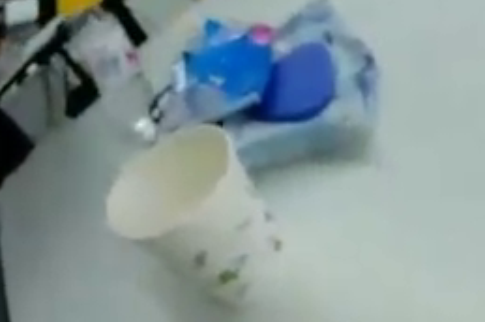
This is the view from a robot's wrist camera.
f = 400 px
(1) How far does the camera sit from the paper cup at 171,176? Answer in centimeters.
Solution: Close to 20.3 centimeters.
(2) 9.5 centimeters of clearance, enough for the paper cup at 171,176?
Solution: Yes
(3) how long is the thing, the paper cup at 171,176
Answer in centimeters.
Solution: around 9.0 centimeters
